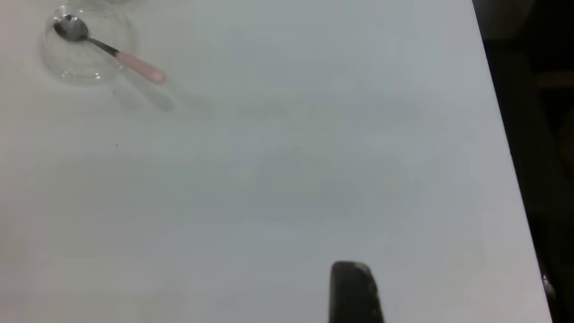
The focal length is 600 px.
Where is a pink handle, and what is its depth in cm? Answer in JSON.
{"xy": [145, 69], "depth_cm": 53.2}
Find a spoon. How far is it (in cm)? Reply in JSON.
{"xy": [69, 27], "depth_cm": 56.0}
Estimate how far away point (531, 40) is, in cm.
100.4
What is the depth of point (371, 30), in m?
0.577
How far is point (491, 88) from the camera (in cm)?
55.0
